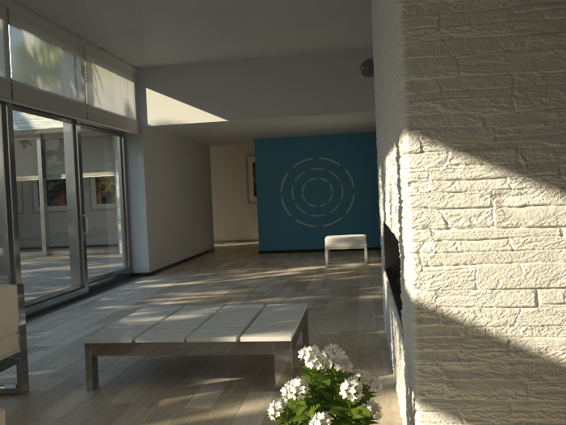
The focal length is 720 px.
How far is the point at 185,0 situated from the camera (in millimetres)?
6986

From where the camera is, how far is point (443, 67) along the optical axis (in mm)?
2352

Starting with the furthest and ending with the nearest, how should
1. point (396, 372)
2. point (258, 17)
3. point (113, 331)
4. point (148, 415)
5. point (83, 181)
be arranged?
1. point (83, 181)
2. point (258, 17)
3. point (113, 331)
4. point (396, 372)
5. point (148, 415)

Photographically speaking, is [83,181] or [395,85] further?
[83,181]

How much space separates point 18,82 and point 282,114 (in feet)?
14.1

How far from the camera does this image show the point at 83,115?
8.29 meters

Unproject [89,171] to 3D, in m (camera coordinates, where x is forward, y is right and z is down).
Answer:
(9.04, -2.48, -0.52)

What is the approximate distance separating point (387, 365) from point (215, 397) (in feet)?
3.93

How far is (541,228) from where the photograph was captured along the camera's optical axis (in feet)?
7.69

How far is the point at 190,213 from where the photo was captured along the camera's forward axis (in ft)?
43.0

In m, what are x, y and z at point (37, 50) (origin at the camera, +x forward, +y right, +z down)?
(7.13, -2.49, -1.64)

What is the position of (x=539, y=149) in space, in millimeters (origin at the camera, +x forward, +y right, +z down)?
(2331, 813, -199)

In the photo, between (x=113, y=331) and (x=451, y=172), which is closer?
(x=451, y=172)

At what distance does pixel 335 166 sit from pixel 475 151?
11193 mm

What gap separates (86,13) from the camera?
7226 mm

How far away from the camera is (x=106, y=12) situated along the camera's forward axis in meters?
7.24

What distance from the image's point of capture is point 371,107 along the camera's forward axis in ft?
32.9

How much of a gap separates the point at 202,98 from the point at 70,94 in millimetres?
2660

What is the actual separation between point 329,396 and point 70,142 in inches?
259

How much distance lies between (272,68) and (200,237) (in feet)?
15.5

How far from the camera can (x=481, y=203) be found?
2.35 m

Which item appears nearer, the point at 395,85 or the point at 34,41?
the point at 395,85

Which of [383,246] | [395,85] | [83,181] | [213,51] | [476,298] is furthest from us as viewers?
[213,51]
